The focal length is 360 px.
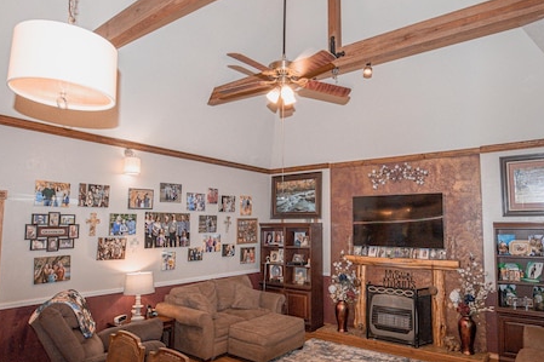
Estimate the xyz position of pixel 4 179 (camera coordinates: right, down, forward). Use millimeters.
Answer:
(-2912, -5, 4164)

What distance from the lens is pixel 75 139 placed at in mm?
4787

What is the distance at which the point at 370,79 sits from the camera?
17.4 ft

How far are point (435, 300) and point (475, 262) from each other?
0.83 m

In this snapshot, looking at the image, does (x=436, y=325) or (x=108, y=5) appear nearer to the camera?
(x=108, y=5)

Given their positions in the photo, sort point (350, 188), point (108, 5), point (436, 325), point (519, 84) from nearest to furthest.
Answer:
1. point (108, 5)
2. point (519, 84)
3. point (436, 325)
4. point (350, 188)

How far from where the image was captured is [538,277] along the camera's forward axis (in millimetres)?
4506

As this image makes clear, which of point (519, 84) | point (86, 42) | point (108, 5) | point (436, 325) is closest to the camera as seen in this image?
point (86, 42)

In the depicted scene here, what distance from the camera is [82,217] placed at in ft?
15.7

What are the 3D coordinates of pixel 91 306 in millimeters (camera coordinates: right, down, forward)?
(-2296, 1625, 4760)

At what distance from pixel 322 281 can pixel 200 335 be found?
8.60 ft

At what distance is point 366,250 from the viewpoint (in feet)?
20.2

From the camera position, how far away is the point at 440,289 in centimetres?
527

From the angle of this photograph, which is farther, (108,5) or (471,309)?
(471,309)

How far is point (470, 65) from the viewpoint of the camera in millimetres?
4523

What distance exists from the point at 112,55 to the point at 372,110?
4.59 m

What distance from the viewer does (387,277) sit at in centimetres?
588

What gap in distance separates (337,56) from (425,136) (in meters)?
2.18

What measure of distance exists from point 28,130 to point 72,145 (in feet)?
1.59

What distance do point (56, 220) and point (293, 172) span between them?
4150 millimetres

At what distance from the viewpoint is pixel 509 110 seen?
468 centimetres

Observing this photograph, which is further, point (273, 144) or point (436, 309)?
point (273, 144)

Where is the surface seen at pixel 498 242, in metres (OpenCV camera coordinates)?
(3.15, 0.86, 4.77)
